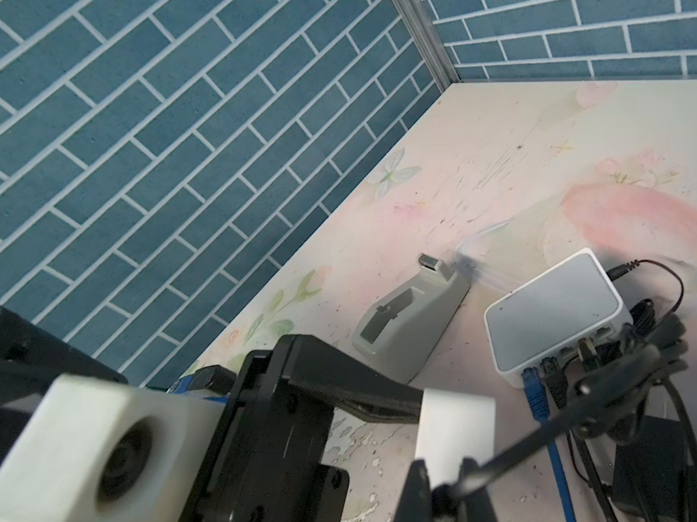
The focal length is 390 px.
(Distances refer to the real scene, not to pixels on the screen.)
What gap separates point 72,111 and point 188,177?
140 millimetres

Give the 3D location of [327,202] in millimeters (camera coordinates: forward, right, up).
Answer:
(753, -30, 101)

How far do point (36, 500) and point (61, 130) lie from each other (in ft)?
1.95

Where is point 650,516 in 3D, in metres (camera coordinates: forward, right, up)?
(0.173, 0.154, -0.124)

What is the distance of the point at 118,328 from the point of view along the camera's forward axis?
0.68 metres

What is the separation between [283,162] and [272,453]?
581 millimetres

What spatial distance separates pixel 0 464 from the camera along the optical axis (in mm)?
104

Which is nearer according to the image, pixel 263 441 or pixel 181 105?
pixel 263 441

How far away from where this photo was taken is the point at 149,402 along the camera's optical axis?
0.389 feet

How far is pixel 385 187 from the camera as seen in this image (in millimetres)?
625

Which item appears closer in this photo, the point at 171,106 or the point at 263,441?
the point at 263,441

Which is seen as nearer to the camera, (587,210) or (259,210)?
(587,210)

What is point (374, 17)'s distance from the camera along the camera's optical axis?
68.6 cm

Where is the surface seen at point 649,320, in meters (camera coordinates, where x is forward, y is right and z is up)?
(0.240, 0.213, -0.040)

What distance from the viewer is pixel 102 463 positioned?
10.7cm

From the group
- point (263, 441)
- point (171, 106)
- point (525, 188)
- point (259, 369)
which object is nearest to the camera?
point (263, 441)

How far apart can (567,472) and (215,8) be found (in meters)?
0.67

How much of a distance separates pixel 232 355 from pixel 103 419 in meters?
0.52

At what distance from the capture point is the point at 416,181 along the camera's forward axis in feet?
1.90

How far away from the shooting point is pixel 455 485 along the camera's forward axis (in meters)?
0.08

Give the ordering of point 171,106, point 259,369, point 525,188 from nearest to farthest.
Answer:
1. point 259,369
2. point 525,188
3. point 171,106

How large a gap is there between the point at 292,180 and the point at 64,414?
24.81 inches

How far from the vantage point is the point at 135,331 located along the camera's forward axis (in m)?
0.69
